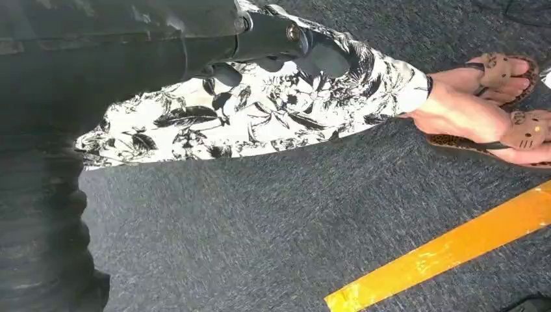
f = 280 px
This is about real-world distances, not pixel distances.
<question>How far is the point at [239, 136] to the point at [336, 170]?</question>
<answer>About 7.5 inches apart.</answer>
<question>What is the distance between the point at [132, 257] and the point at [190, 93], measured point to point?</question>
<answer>approx 21.4 inches</answer>
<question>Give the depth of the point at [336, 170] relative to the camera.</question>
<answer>19.2 inches, roughly.</answer>
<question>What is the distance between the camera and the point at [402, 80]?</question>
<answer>13.5 inches or so.</answer>
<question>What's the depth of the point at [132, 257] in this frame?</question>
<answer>27.2 inches, roughly.</answer>
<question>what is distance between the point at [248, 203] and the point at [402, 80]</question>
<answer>That's roughly 14.0 inches.</answer>
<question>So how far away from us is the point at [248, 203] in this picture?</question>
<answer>Roughly 21.9 inches.</answer>
